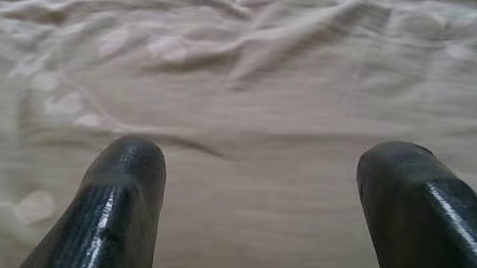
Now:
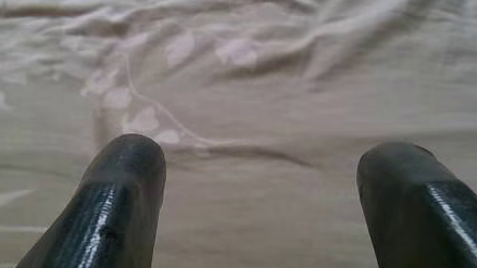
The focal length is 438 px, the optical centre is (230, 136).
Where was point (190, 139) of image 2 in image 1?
[111, 124]
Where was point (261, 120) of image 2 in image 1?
[181, 112]
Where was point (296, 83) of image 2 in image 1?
[220, 80]
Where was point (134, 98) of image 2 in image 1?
[61, 82]
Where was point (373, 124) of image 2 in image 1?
[286, 123]
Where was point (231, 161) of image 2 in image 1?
hidden
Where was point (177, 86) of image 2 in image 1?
[105, 74]
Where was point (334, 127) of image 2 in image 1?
[250, 123]
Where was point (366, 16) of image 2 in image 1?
[295, 27]
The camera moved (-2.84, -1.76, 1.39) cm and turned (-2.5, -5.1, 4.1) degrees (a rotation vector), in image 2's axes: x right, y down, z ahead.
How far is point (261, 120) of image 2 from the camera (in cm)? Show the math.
Same point in image 1: (181, 112)
Lens distortion: small
Without the rotation = (181, 112) rotated by (2.5, 5.1, -4.1) degrees = (218, 95)
Disparity in x = 218 - 261 = -43 px
Pixels from centre = 218 - 230 = -12 px
Depth = (focal length · move right - pixels from centre · move ahead) / disparity = (438 · (-2.84) - (-12) · 1.39) / (-43) = (-1243.92 - (-16.68)) / (-43) = -1227.24 / (-43) = 28.5 cm
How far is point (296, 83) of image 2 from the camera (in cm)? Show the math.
Same point in image 1: (220, 80)
Lens distortion: small
Without the rotation = (220, 80) rotated by (2.5, 5.1, -4.1) degrees = (254, 60)
Disparity in x = 254 - 296 = -42 px
Pixels from centre = 254 - 230 = 24 px
Depth = (focal length · move right - pixels from centre · move ahead) / disparity = (438 · (-2.84) - 24 · 1.39) / (-42) = (-1243.92 - 33.36) / (-42) = -1277.28 / (-42) = 30.4 cm
